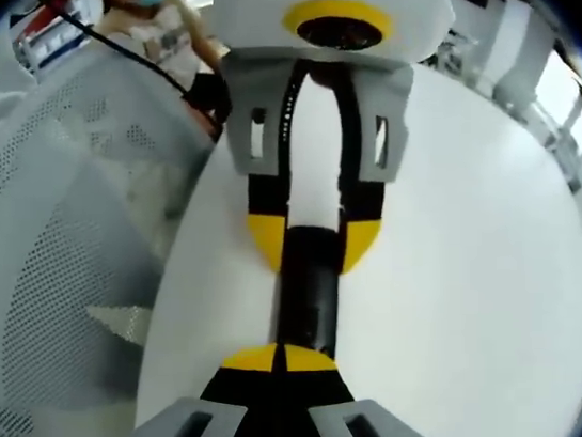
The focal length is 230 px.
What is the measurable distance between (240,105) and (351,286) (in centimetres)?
13.9

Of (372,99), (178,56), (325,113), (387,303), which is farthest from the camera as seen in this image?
(178,56)

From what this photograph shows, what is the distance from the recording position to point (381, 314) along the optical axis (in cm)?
14.8

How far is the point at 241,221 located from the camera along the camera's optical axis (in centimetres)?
17.6

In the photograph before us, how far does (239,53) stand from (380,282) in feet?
0.56

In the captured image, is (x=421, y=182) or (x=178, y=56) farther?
(x=178, y=56)

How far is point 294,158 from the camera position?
0.21m

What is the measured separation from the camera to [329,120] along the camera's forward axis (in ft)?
0.82

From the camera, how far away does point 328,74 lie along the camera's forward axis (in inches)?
4.15

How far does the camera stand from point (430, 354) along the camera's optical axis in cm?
13.3

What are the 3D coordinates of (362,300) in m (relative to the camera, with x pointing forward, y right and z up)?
(0.153, 0.053, -0.060)

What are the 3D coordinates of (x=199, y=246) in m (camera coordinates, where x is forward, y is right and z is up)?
(0.163, -0.071, -0.021)

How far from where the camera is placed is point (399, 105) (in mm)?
93

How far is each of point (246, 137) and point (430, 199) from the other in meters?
0.20

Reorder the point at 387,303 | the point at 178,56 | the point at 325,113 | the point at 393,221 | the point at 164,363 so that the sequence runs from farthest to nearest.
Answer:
the point at 178,56 > the point at 325,113 > the point at 393,221 > the point at 387,303 > the point at 164,363

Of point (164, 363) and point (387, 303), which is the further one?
point (387, 303)

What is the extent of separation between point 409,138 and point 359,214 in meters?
0.20

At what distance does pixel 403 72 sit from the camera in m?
0.08

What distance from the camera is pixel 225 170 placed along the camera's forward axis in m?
0.20

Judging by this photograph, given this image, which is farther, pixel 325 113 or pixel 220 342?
pixel 325 113

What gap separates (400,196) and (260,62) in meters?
0.17

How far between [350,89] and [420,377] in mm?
202

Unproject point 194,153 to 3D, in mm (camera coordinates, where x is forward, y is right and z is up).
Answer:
(216, -100, 70)
